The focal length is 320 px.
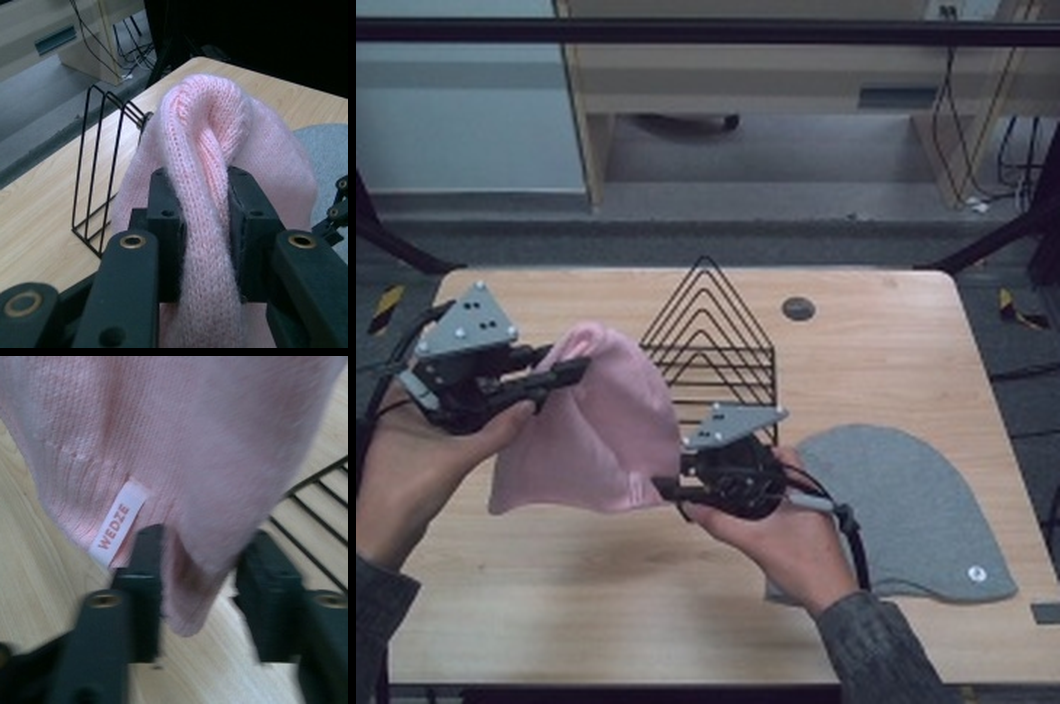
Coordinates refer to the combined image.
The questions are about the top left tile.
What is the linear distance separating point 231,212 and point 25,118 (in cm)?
178.0

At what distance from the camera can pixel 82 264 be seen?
1.276 ft

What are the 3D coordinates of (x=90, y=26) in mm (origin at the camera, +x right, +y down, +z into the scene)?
(-408, -720, 1523)

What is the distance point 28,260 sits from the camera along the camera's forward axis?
400 millimetres

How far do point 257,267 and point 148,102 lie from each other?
569 millimetres

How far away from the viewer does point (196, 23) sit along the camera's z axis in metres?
1.50

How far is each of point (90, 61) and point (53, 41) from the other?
0.40 m

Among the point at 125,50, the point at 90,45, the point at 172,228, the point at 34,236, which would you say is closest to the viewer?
the point at 172,228

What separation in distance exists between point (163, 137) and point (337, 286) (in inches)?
2.41

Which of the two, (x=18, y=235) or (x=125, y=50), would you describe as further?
(x=125, y=50)

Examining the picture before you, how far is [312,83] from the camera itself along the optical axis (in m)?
1.33

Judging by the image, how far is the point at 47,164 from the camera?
0.52m

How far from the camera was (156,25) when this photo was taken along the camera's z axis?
149.9cm

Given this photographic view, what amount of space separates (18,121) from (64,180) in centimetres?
134.9

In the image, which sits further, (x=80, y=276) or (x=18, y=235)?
(x=18, y=235)

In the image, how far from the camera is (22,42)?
1307mm

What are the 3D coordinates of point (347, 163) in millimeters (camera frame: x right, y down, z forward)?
(249, -16, 456)

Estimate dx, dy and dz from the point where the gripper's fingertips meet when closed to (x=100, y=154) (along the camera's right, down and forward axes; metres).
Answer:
(-0.130, -0.040, 0.413)

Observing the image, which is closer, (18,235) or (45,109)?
(18,235)

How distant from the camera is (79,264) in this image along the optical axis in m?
0.39

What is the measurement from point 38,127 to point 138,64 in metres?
0.72

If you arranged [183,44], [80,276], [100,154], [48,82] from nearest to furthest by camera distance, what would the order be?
[80,276] < [100,154] < [183,44] < [48,82]

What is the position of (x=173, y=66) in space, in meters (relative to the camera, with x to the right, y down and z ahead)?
(-0.004, -0.548, 1.594)

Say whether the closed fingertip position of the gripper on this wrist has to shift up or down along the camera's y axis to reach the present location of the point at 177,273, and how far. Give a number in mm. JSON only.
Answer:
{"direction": "down", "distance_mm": 19}

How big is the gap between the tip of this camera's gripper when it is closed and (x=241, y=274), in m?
0.04

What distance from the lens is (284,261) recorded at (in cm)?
6.8

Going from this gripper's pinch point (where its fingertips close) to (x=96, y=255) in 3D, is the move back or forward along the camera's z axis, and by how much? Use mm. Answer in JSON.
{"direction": "forward", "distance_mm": 282}
